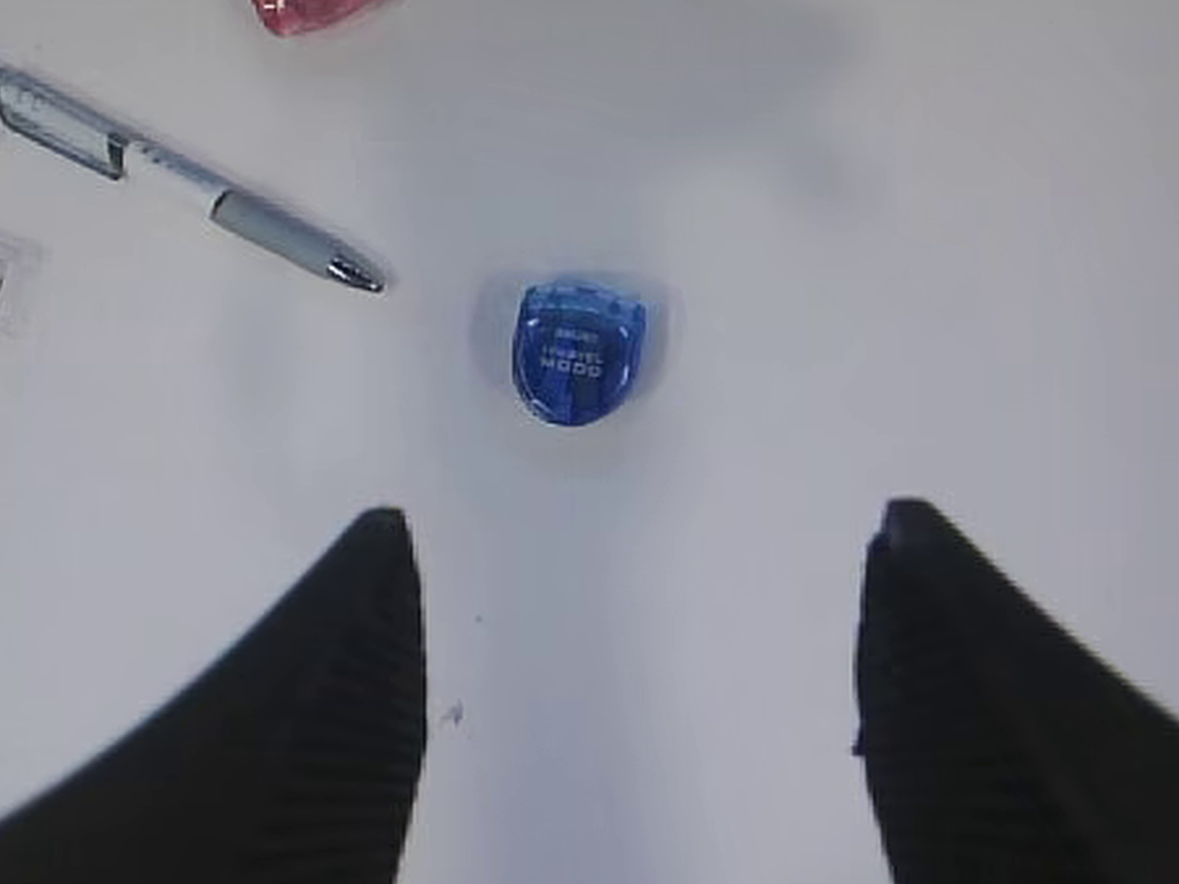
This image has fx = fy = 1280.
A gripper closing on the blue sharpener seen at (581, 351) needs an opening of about 39 mm.
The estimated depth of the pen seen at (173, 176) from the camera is 395 mm.
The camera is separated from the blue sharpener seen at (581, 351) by 370 mm.
